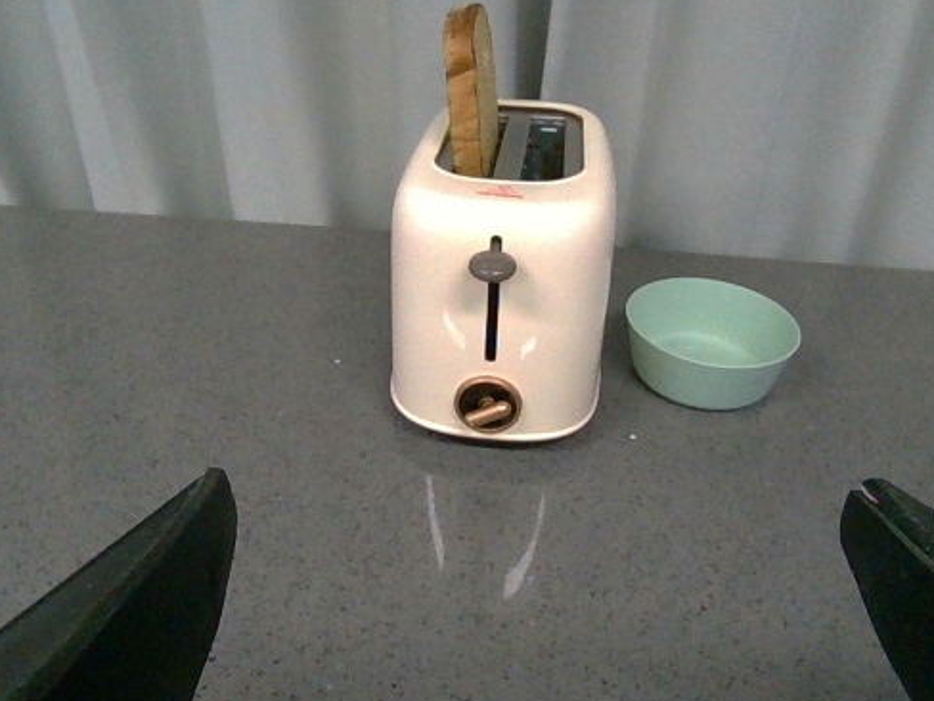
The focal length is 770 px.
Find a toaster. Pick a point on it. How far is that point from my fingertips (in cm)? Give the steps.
Where the fingertips would meet: pixel (531, 501), depth ≈ 10.2 cm
Toaster: pixel (500, 257), depth ≈ 38.7 cm
Forward = object depth - fingertip depth = 38.7 - 10.2 = 28.5 cm
Right of the fingertips ≈ 0.9 cm
Down from the fingertips ≈ -6.3 cm
Distance = √(forward² + right² + down²) = √(28.5² + 0.9² + (-6.3)²) = 29.2 cm
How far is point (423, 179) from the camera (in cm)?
41.9
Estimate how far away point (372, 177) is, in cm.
74.3
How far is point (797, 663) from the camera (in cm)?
35.6
